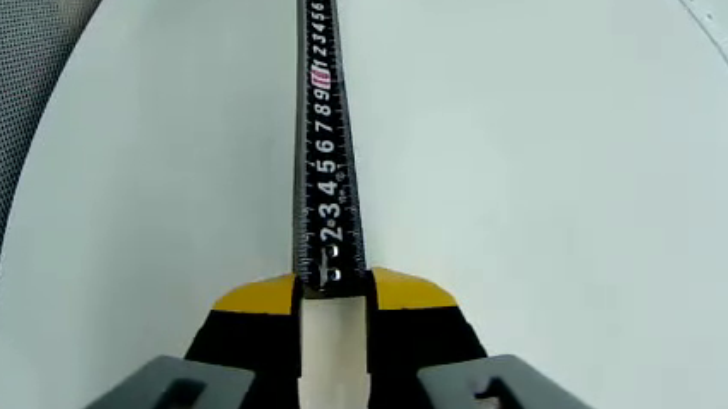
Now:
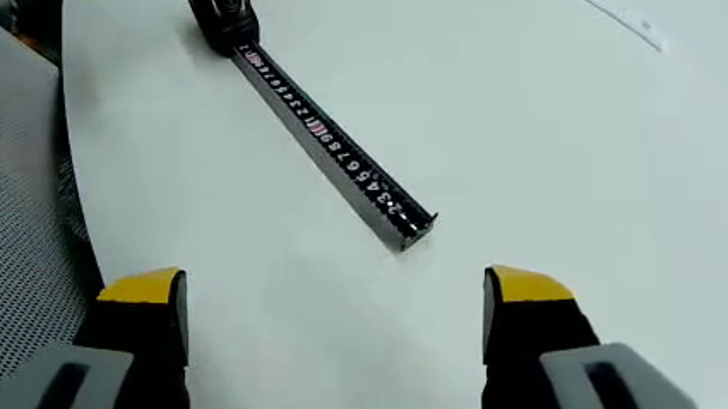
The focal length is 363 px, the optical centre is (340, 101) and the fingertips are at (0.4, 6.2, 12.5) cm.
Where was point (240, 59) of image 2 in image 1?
out of view
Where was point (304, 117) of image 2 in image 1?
[316, 57]
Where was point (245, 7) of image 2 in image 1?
out of view
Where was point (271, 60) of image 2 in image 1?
out of view
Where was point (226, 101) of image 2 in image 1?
[261, 6]
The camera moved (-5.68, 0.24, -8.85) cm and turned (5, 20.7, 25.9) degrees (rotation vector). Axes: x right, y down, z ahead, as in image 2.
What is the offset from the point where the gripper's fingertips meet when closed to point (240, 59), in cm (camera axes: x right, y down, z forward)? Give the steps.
In image 1: out of view, so can't triangulate
Depth ~ 30.9 cm
Right of the camera ~ -8.8 cm
Down from the camera ~ -3.8 cm
Offset = (right, down, depth) - fingertips = (-8.8, -3.8, 30.9) - (0.4, 6.2, 12.5) = (-9.2, -10.0, 18.4) cm
Would the fingertips close on that exact spot? no
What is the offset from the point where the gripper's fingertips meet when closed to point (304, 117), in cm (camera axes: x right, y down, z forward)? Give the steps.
In image 1: (316, 57)
Lens distortion: small
Corrected for the turn = (316, 57) rotated by (-5, -20.7, -25.9) degrees = (168, 133)
Parallax in x = 168 - 304 = -136 px
Pixels from centre = 168 - 340 = -172 px
Depth = (focal length * move right - pixels from centre * move ahead) / parallax = (363 * (-5.68) - (-172) * (-8.85)) / (-136) = (-2061.84 - 1522.2) / (-136) = -3584.04 / (-136) = 26.4 cm
Right of the camera = (x - centre x) * depth / focal length = (304 - 340) * 26.4 / 363 = -2.6 cm
Down from the camera = (y - centre y) * depth / focal length = (117 - 101) * 26.4 / 363 = 1.2 cm
Offset = (right, down, depth) - fingertips = (-2.6, 1.2, 26.4) - (0.4, 6.2, 12.5) = (-3.0, -5.0, 13.9) cm
Would the fingertips close on that exact spot? no
